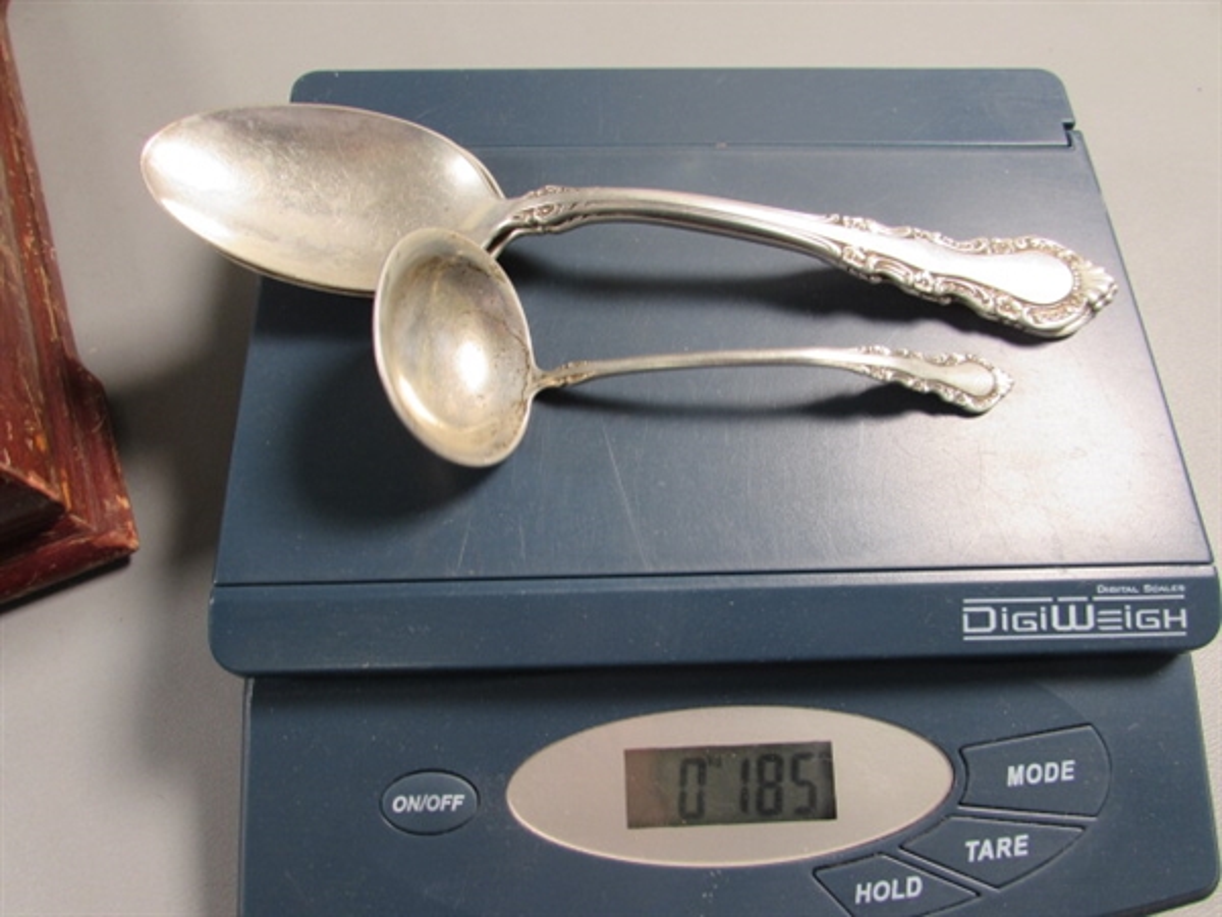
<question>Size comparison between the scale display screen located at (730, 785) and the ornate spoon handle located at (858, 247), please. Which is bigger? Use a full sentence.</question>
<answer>Of the scale display screen located at (730, 785) and the ornate spoon handle located at (858, 247), the object with the longer maximum extent is the ornate spoon handle.</answer>
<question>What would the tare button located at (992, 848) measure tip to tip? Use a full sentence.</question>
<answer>The physical length of the tare button located at (992, 848) comes to roughly 0.036 m.</answer>
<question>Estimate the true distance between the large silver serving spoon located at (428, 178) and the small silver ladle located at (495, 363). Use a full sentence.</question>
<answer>As the crow flies, the large silver serving spoon located at (428, 178) to the small silver ladle located at (495, 363) is 0.049 m.</answer>
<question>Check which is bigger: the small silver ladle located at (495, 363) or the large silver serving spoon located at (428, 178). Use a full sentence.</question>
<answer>Of the small silver ladle located at (495, 363) and the large silver serving spoon located at (428, 178), the bigger one in real life is the large silver serving spoon.</answer>
